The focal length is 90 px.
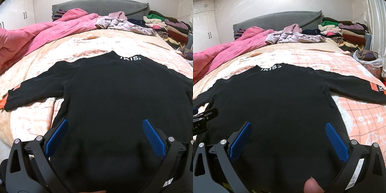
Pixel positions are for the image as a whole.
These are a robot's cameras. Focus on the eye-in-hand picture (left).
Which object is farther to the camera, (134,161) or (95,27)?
(95,27)

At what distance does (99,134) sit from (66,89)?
0.127 m

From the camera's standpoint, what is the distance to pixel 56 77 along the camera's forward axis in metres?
0.261

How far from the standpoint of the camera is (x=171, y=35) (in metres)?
0.948

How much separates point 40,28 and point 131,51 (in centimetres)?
88.4

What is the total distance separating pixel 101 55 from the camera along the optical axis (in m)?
0.329

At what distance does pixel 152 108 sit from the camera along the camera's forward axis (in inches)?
7.43

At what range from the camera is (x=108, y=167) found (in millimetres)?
123

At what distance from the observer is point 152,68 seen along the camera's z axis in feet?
0.930

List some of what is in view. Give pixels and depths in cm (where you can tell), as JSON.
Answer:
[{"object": "crumpled pink quilt", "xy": [23, 44]}, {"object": "black long-sleeved sweater", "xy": [112, 92], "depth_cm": 21.6}]

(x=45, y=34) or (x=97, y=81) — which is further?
(x=45, y=34)

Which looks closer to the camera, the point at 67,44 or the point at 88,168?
the point at 88,168

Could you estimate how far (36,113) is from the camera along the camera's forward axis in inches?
7.88

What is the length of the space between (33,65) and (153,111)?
545mm

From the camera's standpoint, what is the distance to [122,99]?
0.205 m

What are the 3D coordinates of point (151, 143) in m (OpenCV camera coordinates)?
(0.059, 0.053, 0.077)

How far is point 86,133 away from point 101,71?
18.2 cm

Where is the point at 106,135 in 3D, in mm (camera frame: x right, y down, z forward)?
(17, 72, 159)
